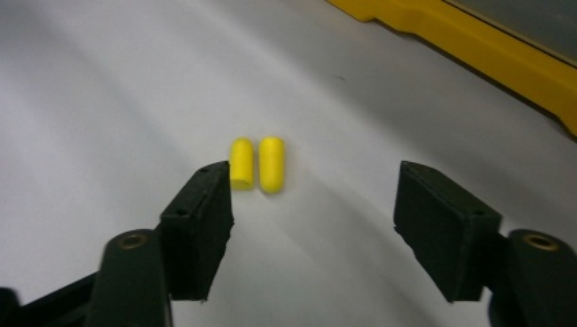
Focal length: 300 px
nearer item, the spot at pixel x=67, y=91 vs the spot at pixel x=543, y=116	the spot at pixel x=543, y=116
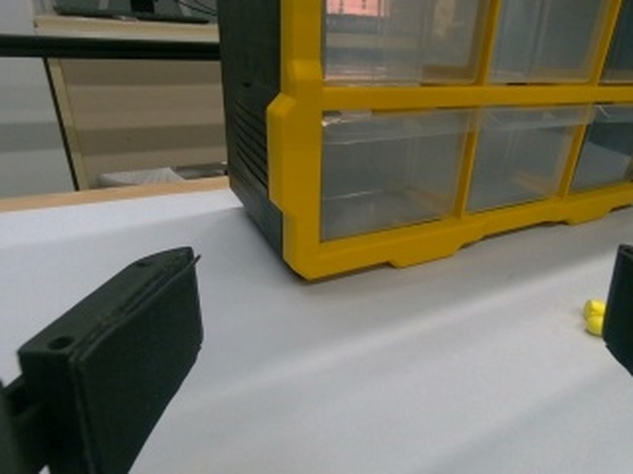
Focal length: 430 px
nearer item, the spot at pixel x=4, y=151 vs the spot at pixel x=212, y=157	the spot at pixel x=4, y=151
